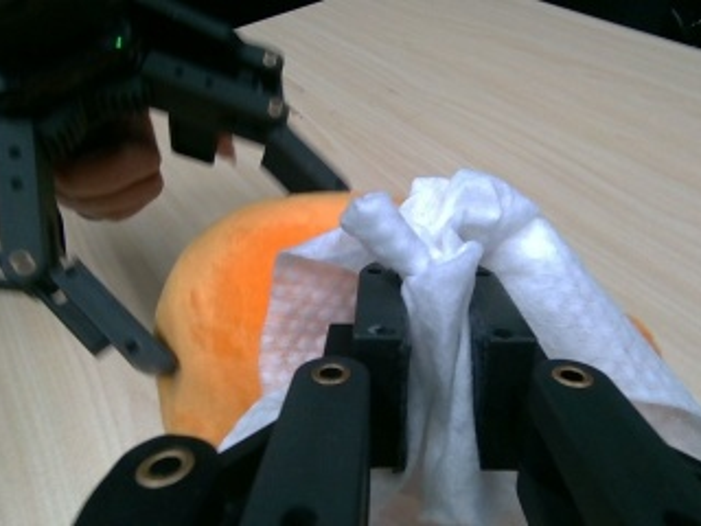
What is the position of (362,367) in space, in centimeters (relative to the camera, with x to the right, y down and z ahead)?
(0.2, 1.5, 6.9)

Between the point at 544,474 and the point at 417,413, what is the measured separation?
25 mm

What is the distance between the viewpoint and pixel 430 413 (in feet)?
0.276

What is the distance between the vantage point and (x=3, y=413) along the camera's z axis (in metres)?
0.225

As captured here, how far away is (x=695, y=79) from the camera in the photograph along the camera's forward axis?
1.253 ft

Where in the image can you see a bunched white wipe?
(461, 235)

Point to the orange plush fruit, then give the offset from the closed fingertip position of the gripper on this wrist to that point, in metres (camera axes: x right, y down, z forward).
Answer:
(224, 318), offset (-0.045, 0.007, 0.006)

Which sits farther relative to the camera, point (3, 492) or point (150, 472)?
point (3, 492)

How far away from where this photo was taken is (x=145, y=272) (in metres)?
0.280

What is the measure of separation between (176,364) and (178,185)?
24.2 centimetres

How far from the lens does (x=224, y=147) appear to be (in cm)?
18.9

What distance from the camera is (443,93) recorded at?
394 mm

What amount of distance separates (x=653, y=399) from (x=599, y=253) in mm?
201

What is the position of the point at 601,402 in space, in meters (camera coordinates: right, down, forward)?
(0.032, 0.018, 0.059)

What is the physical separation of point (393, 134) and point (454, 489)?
308 millimetres

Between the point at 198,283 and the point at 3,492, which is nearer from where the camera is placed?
the point at 198,283

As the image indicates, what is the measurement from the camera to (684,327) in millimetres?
222

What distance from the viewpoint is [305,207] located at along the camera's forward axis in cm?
14.4

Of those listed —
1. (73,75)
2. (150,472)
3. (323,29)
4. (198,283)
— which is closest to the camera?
(150,472)
